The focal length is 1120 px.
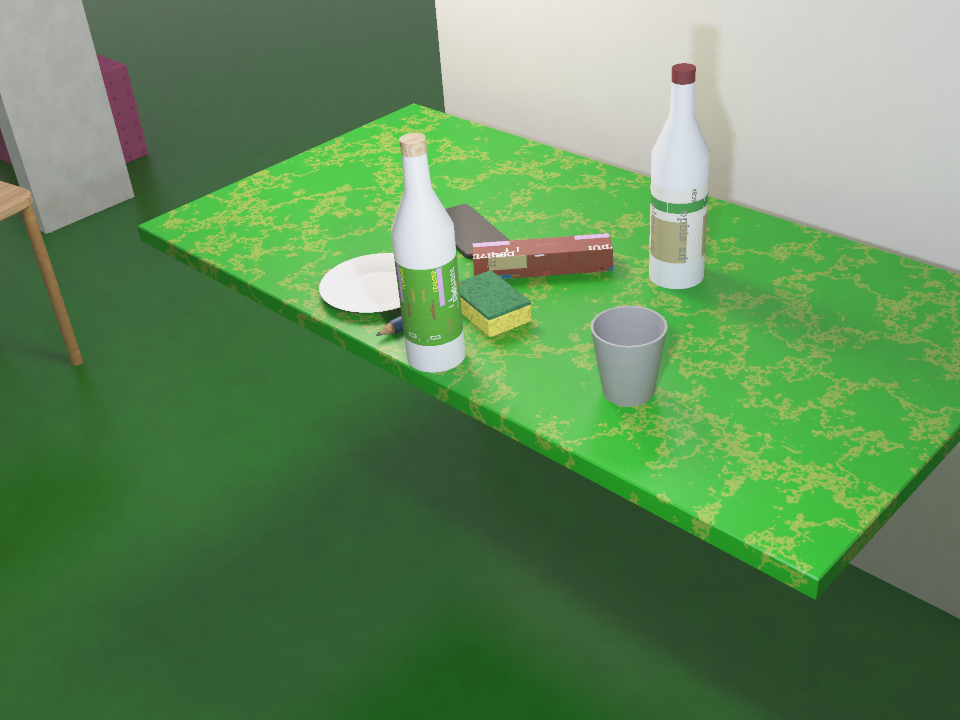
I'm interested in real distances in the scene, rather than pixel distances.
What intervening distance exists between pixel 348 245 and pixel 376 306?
0.685ft

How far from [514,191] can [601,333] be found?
55.1 centimetres

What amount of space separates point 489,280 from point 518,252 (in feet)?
0.260

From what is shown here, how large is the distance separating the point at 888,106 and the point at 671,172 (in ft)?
1.233

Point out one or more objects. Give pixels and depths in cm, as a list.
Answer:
- cup (628, 364): 128.8 cm
- plate (362, 284): 160.5 cm

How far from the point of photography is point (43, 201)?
3318 millimetres

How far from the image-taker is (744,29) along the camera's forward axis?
66.56 inches

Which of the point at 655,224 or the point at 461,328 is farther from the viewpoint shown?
the point at 655,224

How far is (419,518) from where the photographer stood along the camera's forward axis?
2225mm

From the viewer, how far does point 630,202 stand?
176.5 cm

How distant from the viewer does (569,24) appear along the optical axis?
192.6 centimetres

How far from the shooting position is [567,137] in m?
2.052

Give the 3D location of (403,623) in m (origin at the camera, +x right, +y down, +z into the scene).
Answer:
(-0.137, 0.470, 2.001)

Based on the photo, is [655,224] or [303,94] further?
[303,94]

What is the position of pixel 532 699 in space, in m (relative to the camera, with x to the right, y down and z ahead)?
(0.086, 0.559, 1.846)

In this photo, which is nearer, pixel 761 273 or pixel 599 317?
pixel 599 317

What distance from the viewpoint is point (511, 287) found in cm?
151.3

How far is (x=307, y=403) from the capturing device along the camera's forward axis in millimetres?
2569
